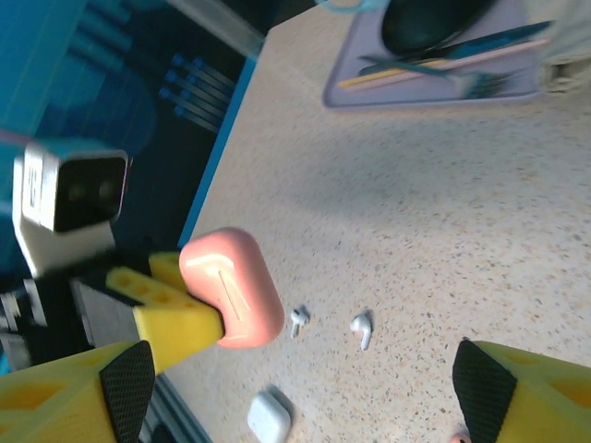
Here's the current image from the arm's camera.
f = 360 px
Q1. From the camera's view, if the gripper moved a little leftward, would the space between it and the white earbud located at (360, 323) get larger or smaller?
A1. larger

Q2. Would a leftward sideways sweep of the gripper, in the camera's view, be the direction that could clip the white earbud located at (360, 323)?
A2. no

